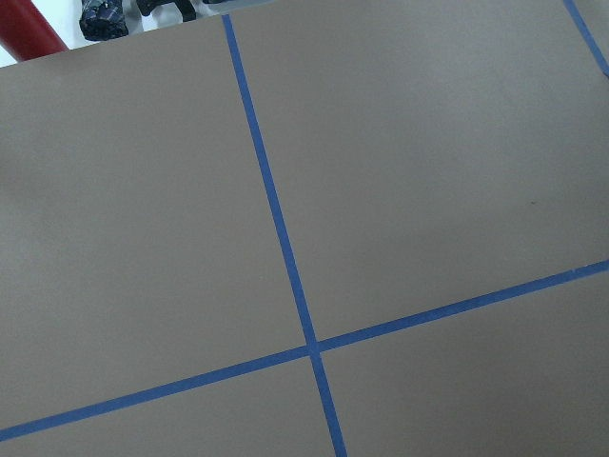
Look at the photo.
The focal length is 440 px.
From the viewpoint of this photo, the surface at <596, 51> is 506 millimetres away.
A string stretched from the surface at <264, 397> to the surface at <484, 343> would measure 216 millimetres.
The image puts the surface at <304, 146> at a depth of 483 millimetres.
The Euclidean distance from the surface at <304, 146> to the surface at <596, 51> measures 355 millimetres.
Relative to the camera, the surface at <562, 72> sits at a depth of 500 millimetres.
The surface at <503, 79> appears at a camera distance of 499 millimetres.
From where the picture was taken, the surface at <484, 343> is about 423 millimetres away.
